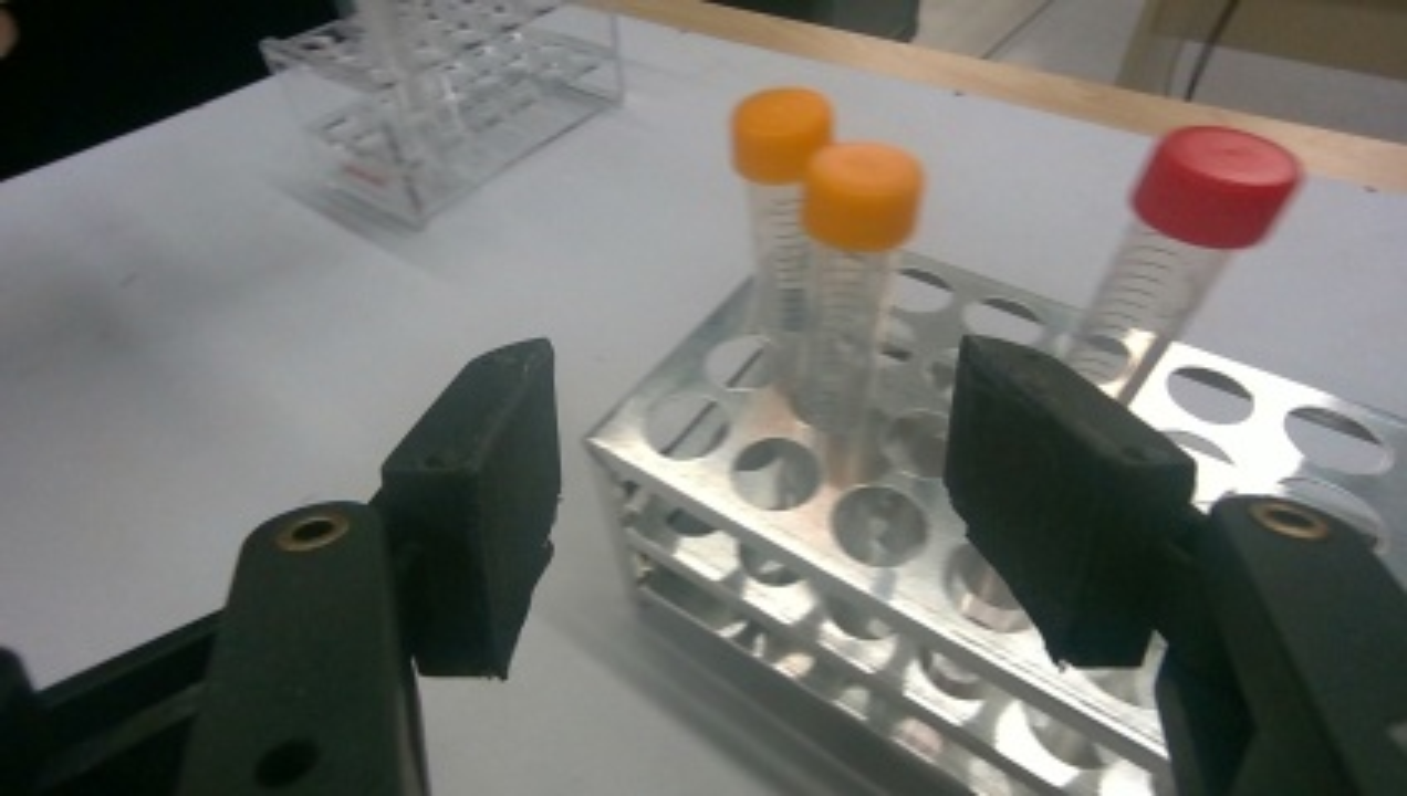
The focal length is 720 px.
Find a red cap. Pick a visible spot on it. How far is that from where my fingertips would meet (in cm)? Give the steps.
Where the fingertips would meet: pixel (759, 453), depth ≈ 11.2 cm
Red cap: pixel (1219, 184), depth ≈ 10.8 cm
Ahead = object depth - fingertip depth = 10.8 - 11.2 = -0.4 cm
Right of the fingertips ≈ 6.9 cm
Down from the fingertips ≈ -4.1 cm
Distance = sqrt(ahead^2 + right^2 + down^2) = sqrt((-0.4)^2 + 6.9^2 + (-4.1)^2) = 8.0 cm
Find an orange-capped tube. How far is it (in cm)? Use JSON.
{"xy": [861, 190], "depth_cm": 12.0}
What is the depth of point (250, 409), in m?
0.272
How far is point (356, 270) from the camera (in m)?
0.327
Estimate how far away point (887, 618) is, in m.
0.133
